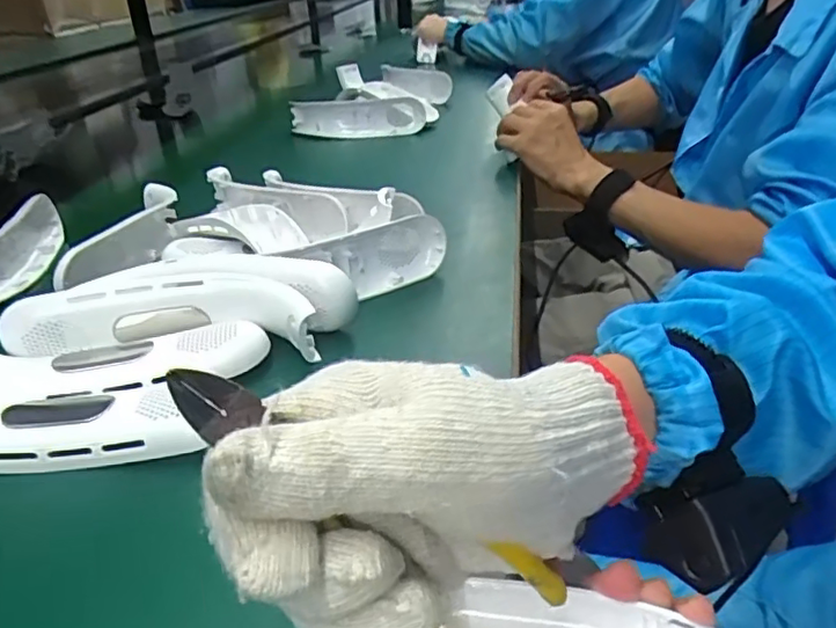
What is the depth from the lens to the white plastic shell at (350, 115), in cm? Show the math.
Opposite edges: (291, 123), (426, 116)
Physical size across the line of sight ≈ 19.2 cm
Apparent size = √((426 − 291)² + (123 − 116)²) = 135 px
Focal length ≈ 650 px
Distance from the camera = focal length × physical size / apparent size = 650 × 19.2 / 135 = 92.4 cm
